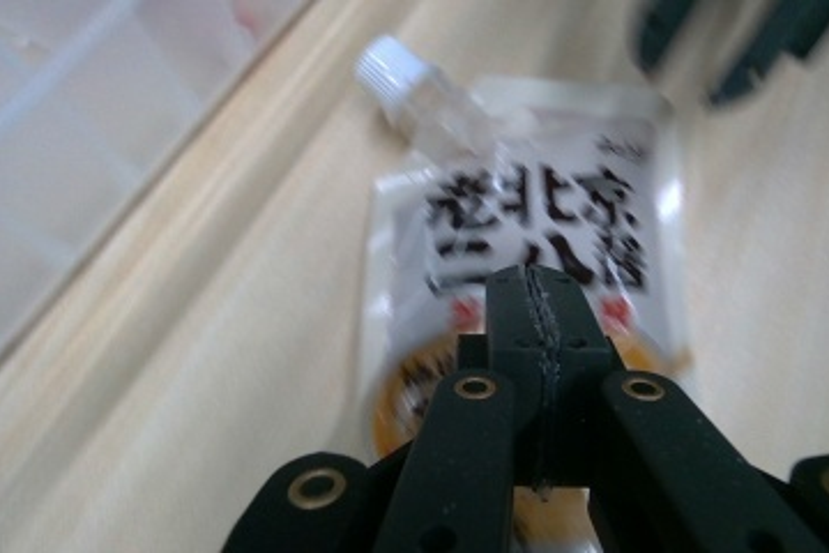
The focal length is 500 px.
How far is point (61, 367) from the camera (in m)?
0.12
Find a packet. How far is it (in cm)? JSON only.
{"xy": [563, 201], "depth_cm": 12.9}
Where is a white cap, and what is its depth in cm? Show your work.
Pixel: (390, 70)
Edges: (372, 93), (406, 51)
Span in the image = √((406 - 372)² + (93 - 51)²) = 54 px
Real span ≈ 1.5 cm
Distance = focal length × real span / span in the image = 500 × 1.5 / 54 = 13.9 cm
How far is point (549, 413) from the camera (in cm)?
7.6
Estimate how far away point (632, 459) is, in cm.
6.1
